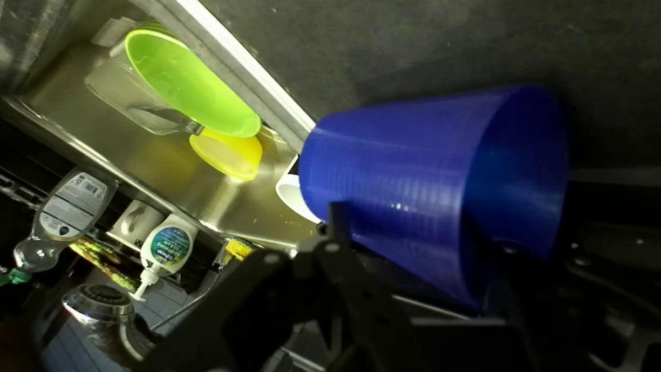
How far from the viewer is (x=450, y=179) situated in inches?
4.85

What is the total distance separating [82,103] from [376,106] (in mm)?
573

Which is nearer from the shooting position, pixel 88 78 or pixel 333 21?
pixel 333 21

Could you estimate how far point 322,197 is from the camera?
173 millimetres

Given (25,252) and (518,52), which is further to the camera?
(25,252)

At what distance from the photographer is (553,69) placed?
0.145 meters

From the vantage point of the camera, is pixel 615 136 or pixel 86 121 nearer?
pixel 615 136

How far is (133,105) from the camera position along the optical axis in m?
0.548

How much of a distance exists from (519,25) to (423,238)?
80 millimetres

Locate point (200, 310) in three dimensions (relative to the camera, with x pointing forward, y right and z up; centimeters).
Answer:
(9.4, -3.1, -3.0)

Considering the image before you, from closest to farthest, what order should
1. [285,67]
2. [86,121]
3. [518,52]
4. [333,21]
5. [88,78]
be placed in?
1. [518,52]
2. [333,21]
3. [285,67]
4. [88,78]
5. [86,121]

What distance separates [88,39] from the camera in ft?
1.757

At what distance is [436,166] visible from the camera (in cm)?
12.8

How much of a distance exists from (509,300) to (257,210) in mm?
595

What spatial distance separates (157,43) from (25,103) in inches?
12.68

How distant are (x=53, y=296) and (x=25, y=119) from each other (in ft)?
4.133

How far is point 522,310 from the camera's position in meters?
0.090

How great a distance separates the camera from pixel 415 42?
0.162 metres

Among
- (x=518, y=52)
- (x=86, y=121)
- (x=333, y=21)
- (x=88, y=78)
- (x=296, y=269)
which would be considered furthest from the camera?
(x=86, y=121)

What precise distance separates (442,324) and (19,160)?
917 millimetres

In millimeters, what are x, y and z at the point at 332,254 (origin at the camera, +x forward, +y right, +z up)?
(122, 0, -21)

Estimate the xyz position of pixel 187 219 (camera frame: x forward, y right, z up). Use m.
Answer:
(0.743, -0.269, -0.063)

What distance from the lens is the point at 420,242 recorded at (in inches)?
5.25
